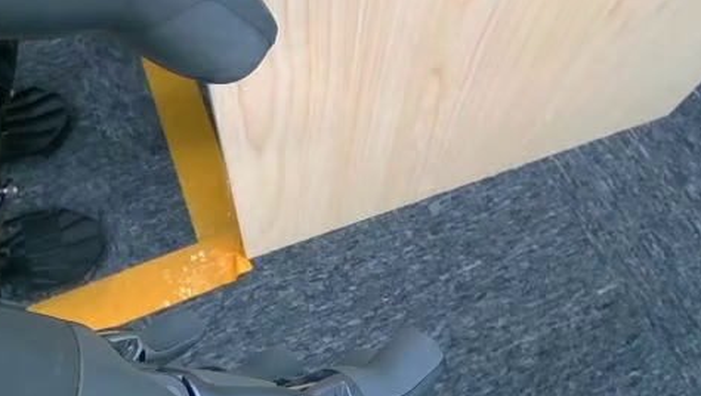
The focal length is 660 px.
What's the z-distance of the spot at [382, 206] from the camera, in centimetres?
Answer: around 83.0 centimetres
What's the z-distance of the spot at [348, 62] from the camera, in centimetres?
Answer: around 49.0 centimetres
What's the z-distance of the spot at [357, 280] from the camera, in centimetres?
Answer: around 82.7 centimetres
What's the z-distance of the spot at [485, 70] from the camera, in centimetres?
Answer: around 59.3 centimetres
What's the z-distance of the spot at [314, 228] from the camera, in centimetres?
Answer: around 80.7 centimetres
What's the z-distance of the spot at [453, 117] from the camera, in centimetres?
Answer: around 66.1 centimetres
